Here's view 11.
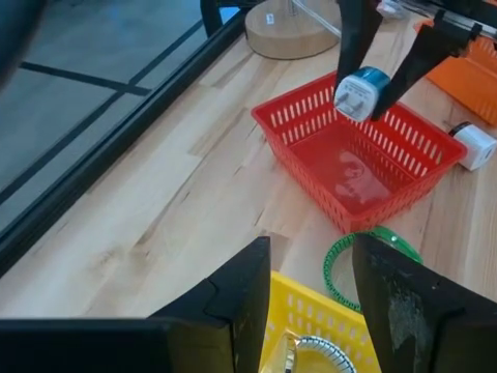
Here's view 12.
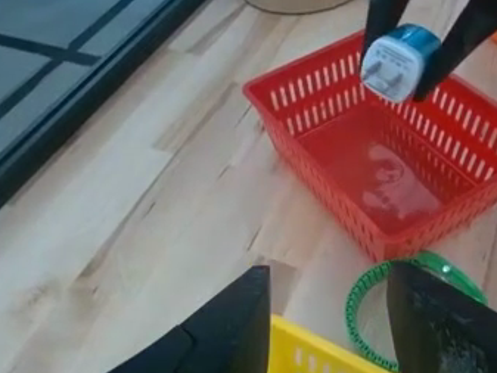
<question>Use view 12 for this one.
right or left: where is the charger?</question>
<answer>right</answer>
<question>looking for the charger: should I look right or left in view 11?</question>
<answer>right</answer>
